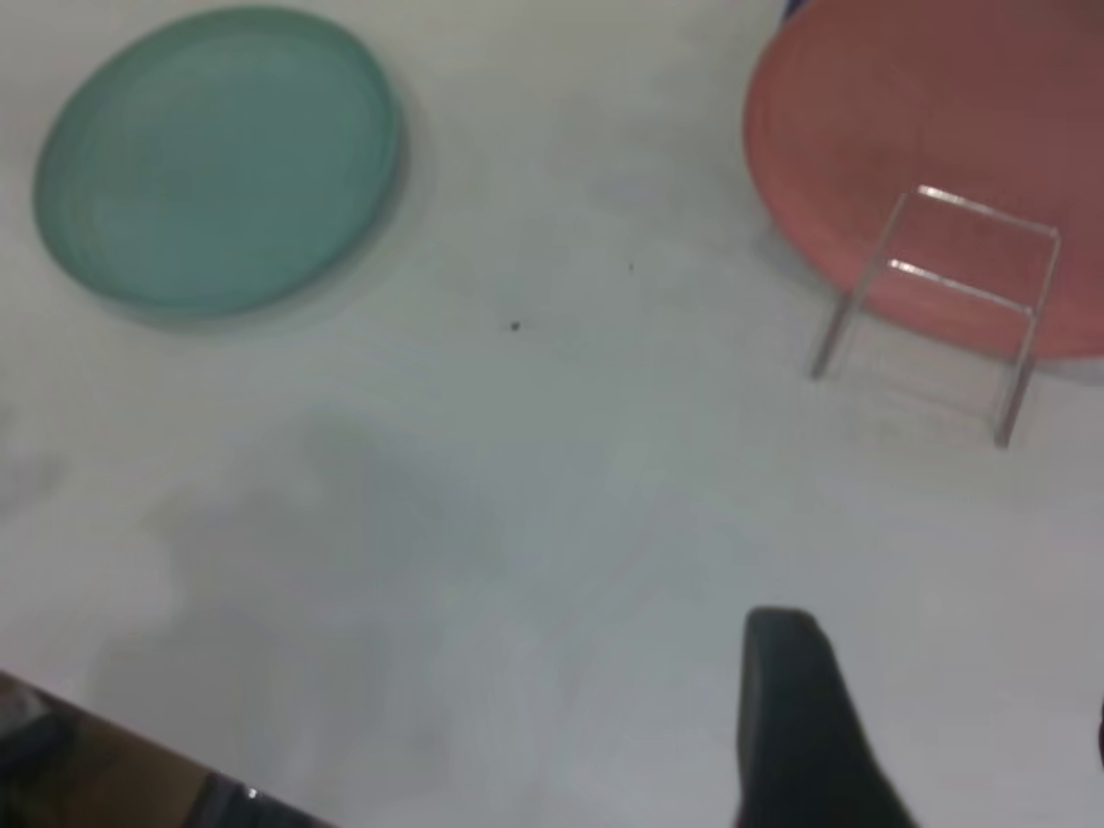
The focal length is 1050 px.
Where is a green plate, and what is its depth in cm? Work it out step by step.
Location: (216, 156)
Edge pixels: (63, 268), (375, 61)
Apparent span = √((375 - 63)² + (268 - 61)²) = 374 px
Real span ≈ 20.2 cm
Distance from the camera = focal length · real span / apparent span = 1050 · 20.2 / 374 = 56.7 cm
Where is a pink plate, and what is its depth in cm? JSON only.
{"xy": [932, 121], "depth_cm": 47.0}
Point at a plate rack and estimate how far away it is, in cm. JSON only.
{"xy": [959, 283], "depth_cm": 47.3}
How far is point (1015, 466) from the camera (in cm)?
45.5
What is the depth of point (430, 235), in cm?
55.1
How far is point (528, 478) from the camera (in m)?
0.486
